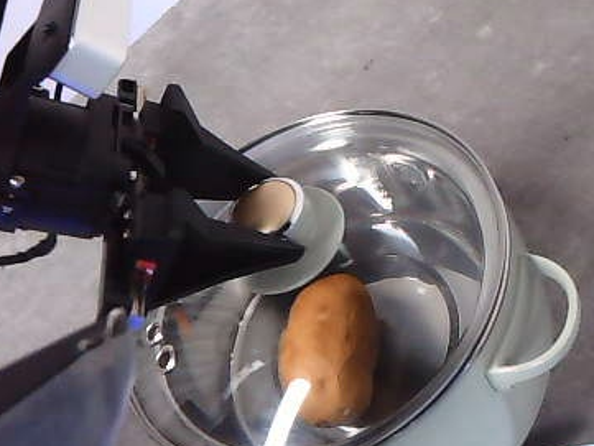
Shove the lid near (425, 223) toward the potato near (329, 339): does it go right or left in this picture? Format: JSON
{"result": "left"}
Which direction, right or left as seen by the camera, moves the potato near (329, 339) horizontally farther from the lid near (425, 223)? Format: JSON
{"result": "left"}
